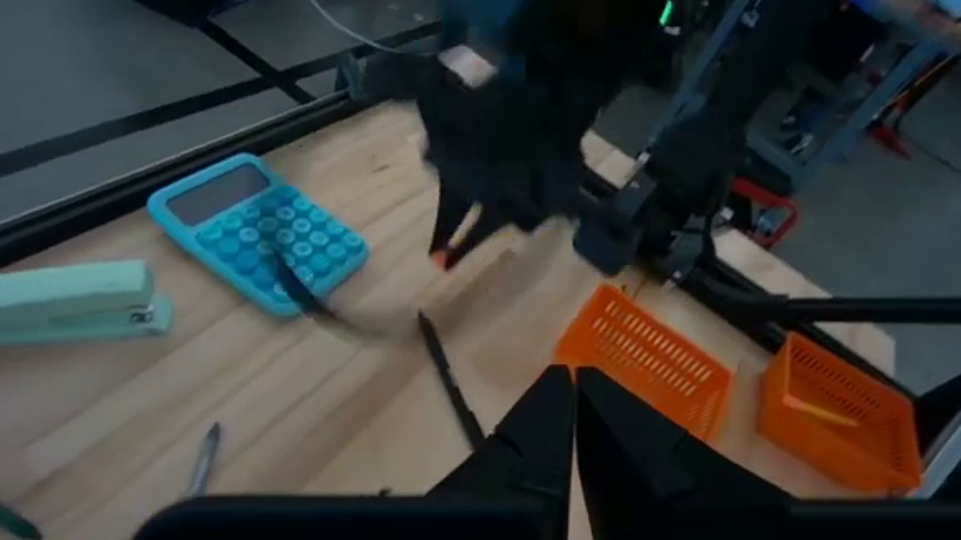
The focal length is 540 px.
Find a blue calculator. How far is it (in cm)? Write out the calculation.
Location: (236, 216)
Edges: (186, 177), (332, 289)
Span in the image = √((332 − 186)² + (289 − 177)²) = 184 px
Real span ≈ 15.9 cm
Depth = focal length × real span / span in the image = 540 × 15.9 / 184 = 46.7 cm
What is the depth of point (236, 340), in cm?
41.4
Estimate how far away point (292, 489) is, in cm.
36.4
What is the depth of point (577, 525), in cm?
41.9
